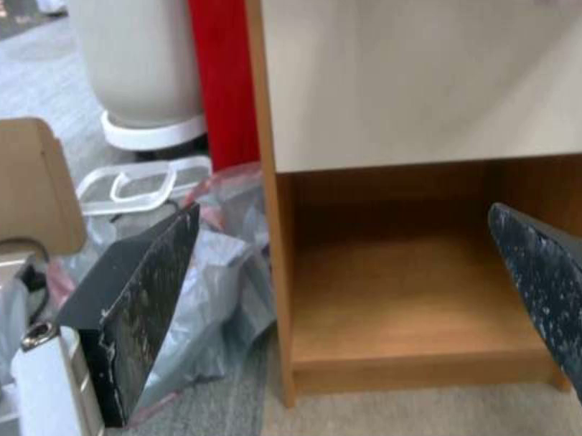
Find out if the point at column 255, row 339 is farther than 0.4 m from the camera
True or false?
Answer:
true
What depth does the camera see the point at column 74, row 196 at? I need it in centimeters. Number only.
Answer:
78.7
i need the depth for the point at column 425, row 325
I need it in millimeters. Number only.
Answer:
482
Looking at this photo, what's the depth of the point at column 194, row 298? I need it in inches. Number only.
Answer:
18.4
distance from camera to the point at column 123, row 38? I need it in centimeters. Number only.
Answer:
86.3
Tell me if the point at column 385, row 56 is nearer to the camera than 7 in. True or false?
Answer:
false
